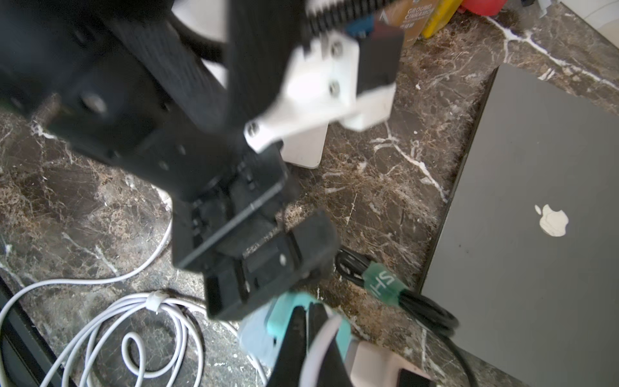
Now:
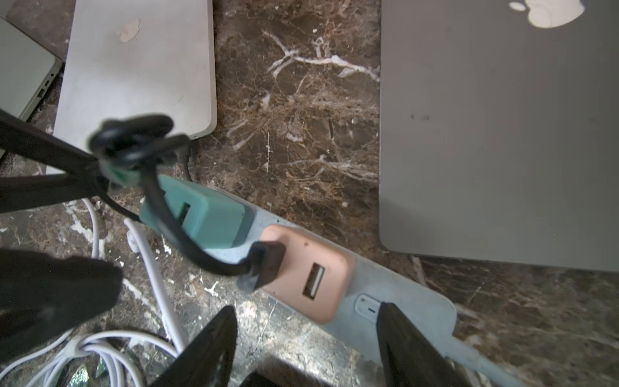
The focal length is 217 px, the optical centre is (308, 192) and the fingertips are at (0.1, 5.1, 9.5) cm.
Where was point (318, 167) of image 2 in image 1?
[384, 240]
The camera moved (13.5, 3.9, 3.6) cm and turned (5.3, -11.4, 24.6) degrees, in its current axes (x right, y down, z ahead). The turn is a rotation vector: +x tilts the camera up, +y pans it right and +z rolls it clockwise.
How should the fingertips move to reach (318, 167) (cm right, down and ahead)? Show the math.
Same point in image 1: (384, 240)
Lens distortion: small
Corrected for the turn = (384, 240) rotated by (-5.3, 11.4, -24.6) degrees = (458, 216)
Parallax in x = 458 − 318 = 140 px
Pixels from centre = 458 − 308 = 150 px
Depth = (focal length × move right − pixels from centre × move ahead) / parallax = (217 × 13.5 − 150 × 3.6) / 140 = (2929.5 − 540) / 140 = 2389.5 / 140 = 17.1 cm
Right of the camera ≈ 0.8 cm
Down from the camera ≈ -1.8 cm
Offset = (right, down, depth) − fingertips = (0.8, -1.8, 17.1) − (0.1, 5.1, 9.5) = (0.7, -6.9, 7.6) cm
If I closed now, would that point be between the fingertips? no
